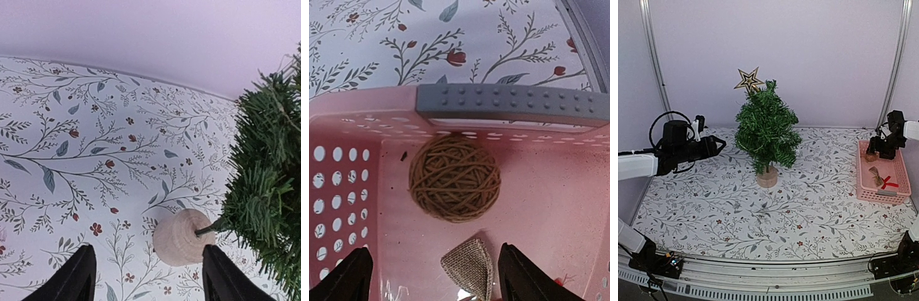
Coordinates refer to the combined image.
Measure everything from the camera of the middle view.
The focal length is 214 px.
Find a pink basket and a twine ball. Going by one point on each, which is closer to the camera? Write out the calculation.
Pink basket: at (342, 200), depth: about 12.5 cm
Twine ball: at (455, 178), depth: about 10.2 cm
Compare the depths: 10.2 < 12.5
Closer to the camera: twine ball
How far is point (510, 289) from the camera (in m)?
0.075
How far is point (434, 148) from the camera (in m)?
0.113
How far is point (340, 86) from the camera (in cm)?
18.7
